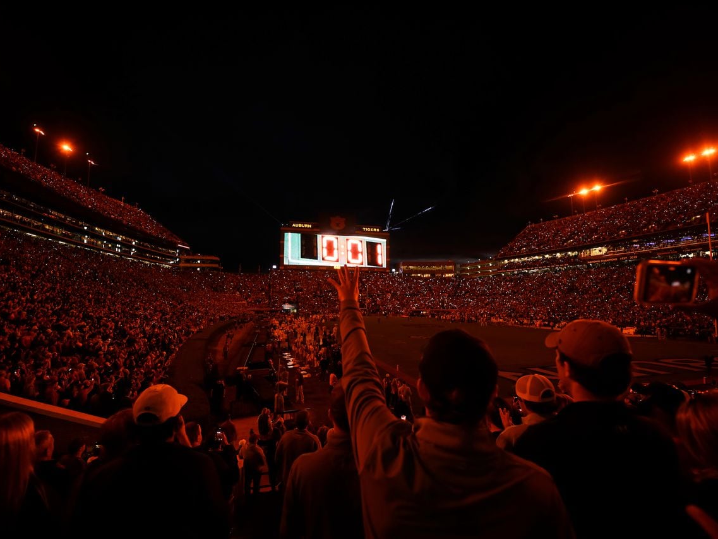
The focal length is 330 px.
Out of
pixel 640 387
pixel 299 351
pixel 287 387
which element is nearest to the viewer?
pixel 640 387

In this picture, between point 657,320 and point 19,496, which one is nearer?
point 19,496

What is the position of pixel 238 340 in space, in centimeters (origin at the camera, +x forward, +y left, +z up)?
(2518, 934, -550)

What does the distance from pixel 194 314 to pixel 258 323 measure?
24.5ft

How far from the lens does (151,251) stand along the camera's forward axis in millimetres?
67766

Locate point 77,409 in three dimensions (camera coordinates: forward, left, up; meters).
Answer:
(7.80, 6.87, -3.43)

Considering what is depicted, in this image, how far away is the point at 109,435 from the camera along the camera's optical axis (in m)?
2.29

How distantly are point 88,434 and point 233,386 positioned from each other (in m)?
7.97

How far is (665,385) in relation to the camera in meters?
2.67

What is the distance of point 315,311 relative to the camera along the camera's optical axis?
5543 cm

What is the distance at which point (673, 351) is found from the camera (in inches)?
865

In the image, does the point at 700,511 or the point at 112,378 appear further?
the point at 112,378

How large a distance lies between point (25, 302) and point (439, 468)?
21890 mm

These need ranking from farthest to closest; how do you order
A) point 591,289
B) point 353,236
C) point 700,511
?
point 591,289, point 353,236, point 700,511

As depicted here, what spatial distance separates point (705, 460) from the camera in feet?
5.39

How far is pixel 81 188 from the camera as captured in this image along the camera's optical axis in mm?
50583

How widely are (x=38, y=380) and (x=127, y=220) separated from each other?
6086 cm

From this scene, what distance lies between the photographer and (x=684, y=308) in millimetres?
1864

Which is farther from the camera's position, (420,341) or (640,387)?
(420,341)

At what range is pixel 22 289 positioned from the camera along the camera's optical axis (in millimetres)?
17203

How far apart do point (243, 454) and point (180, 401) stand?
3673mm

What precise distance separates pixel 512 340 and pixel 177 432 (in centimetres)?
2920

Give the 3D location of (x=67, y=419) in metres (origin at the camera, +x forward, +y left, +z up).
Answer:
(6.03, 5.51, -2.83)
